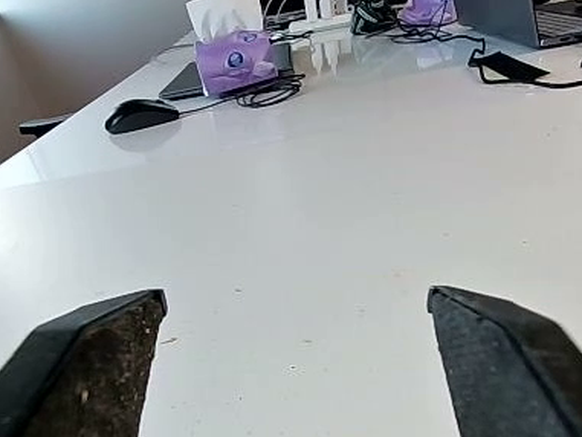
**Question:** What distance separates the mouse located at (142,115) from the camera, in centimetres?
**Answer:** 73.0

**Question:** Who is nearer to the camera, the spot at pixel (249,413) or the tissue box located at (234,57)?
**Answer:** spot at pixel (249,413)

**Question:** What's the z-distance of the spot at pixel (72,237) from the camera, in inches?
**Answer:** 16.2

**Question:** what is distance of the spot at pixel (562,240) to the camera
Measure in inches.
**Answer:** 11.4

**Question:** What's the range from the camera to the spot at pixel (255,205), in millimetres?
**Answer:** 413

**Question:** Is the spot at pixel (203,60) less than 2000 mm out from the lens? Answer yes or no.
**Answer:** Yes

